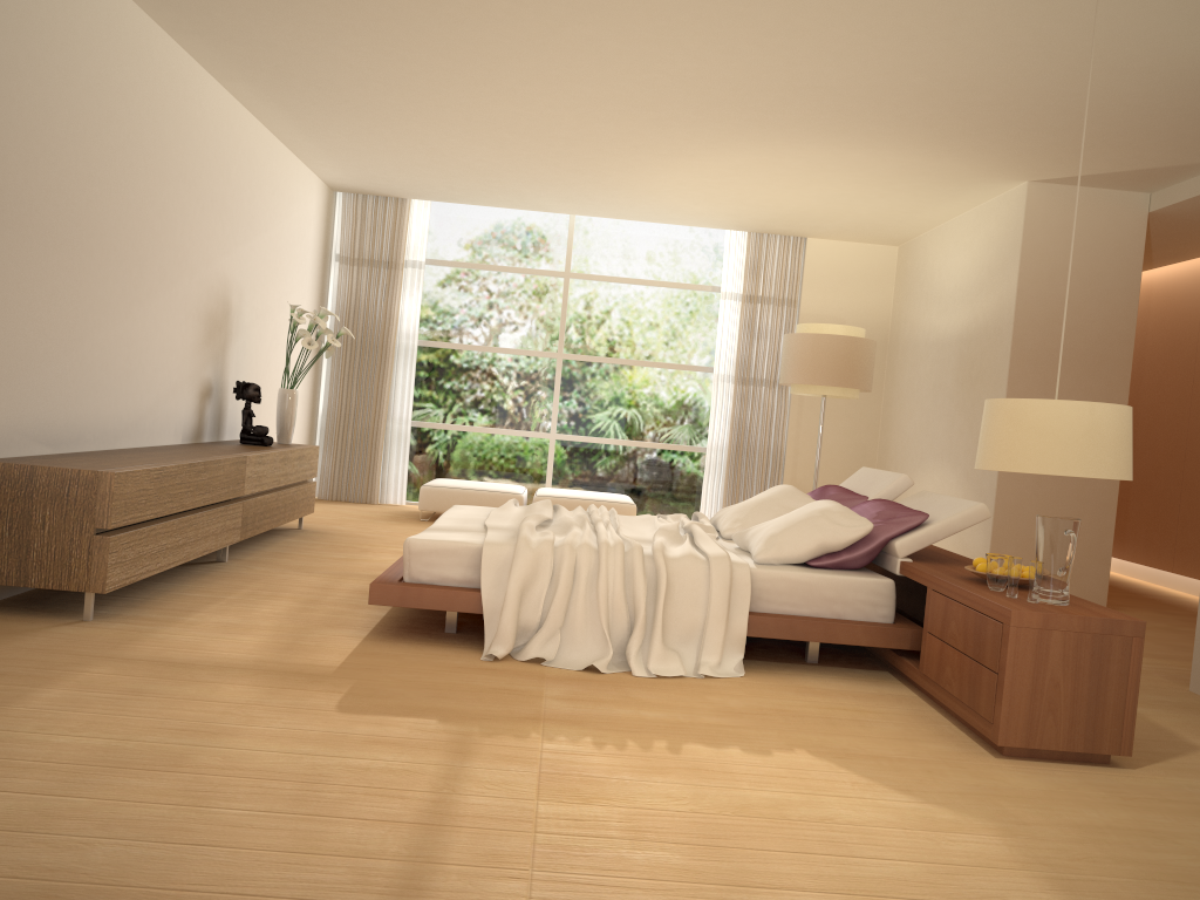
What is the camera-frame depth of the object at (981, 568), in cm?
440.4
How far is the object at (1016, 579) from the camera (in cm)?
400.8
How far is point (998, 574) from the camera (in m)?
4.11
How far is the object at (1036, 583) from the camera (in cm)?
392.1
